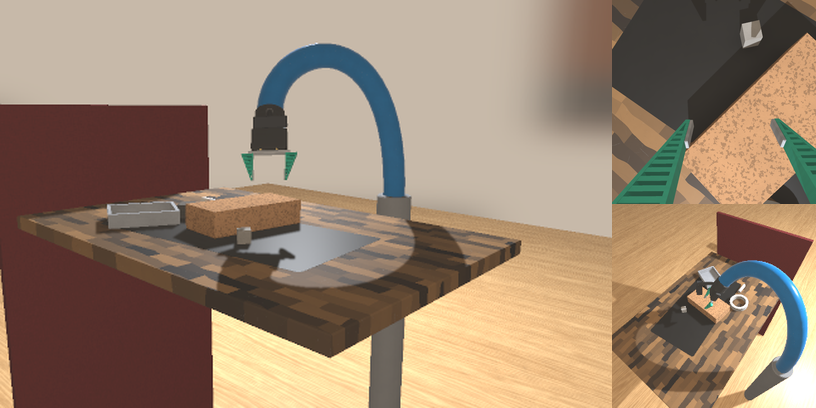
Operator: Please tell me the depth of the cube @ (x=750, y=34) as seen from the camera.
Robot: 17.7 cm.
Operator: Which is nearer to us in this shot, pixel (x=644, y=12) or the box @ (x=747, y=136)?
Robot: The box @ (x=747, y=136).
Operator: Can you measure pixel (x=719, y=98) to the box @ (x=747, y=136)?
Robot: 7.9 cm.
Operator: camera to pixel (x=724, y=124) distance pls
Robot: 15.2 cm.
